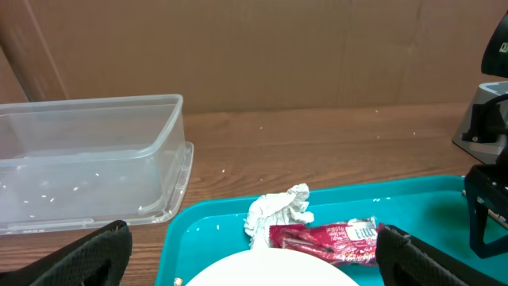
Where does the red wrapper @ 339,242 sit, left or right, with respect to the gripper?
right
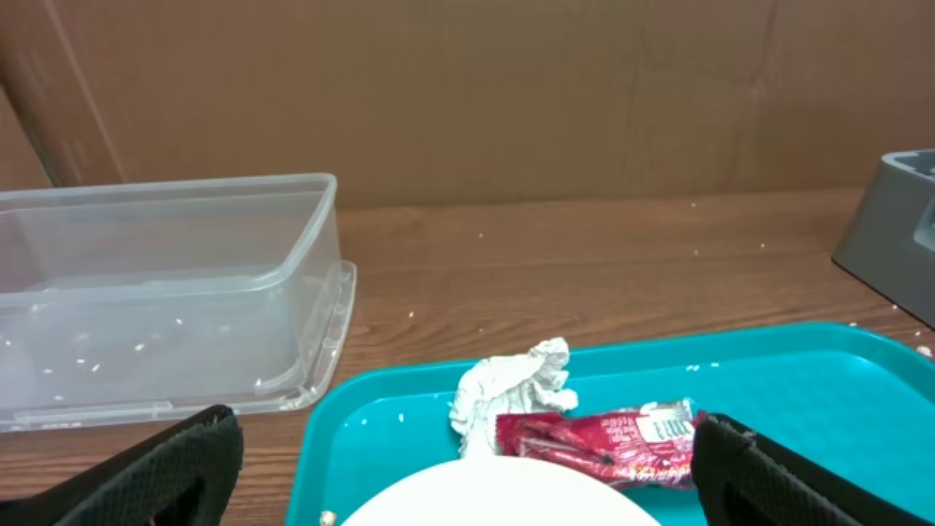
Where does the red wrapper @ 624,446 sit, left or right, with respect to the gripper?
right
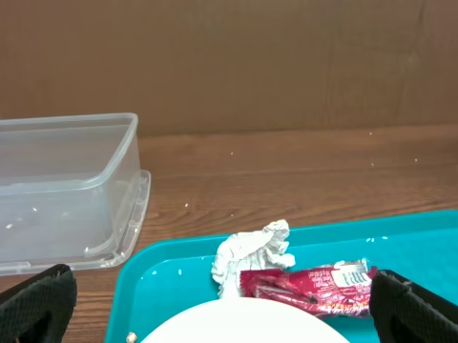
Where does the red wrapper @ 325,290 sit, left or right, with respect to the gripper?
right
